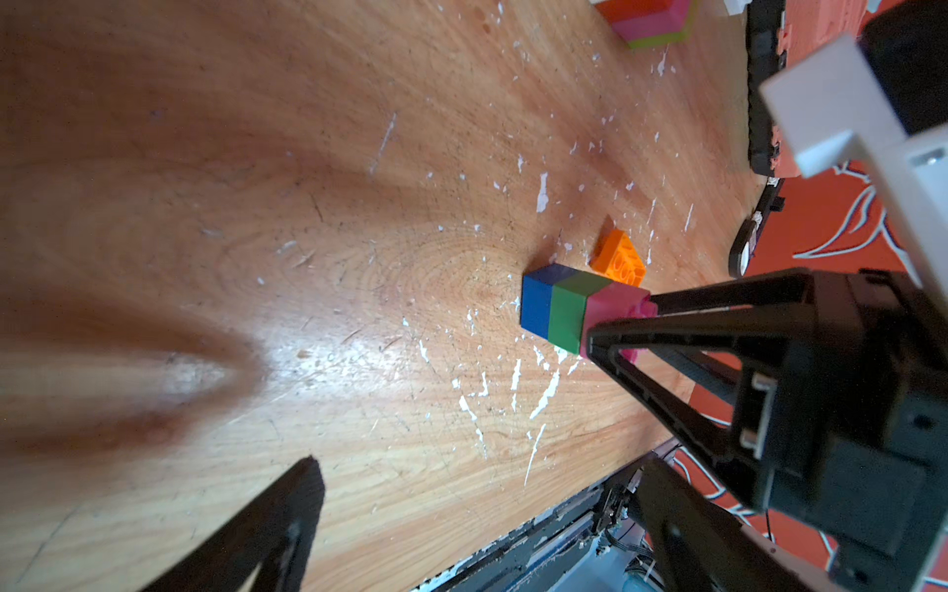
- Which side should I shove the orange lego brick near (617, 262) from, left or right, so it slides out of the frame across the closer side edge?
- Left
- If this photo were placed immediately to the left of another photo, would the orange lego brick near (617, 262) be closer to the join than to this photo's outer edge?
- Yes
